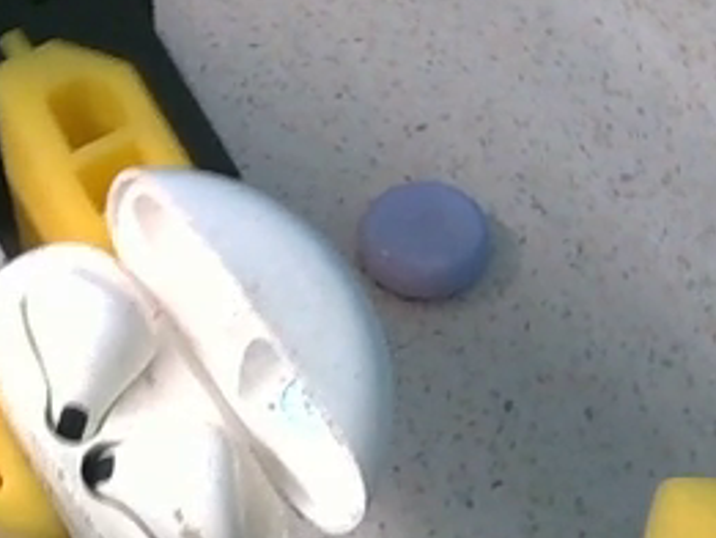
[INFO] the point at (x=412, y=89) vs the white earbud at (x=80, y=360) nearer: white earbud at (x=80, y=360)
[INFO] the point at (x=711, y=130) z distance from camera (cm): 47
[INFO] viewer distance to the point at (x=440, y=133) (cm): 47
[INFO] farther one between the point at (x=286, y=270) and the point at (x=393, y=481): point at (x=393, y=481)
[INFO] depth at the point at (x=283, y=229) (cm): 12
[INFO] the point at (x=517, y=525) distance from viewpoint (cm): 37
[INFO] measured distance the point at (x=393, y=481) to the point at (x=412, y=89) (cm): 19
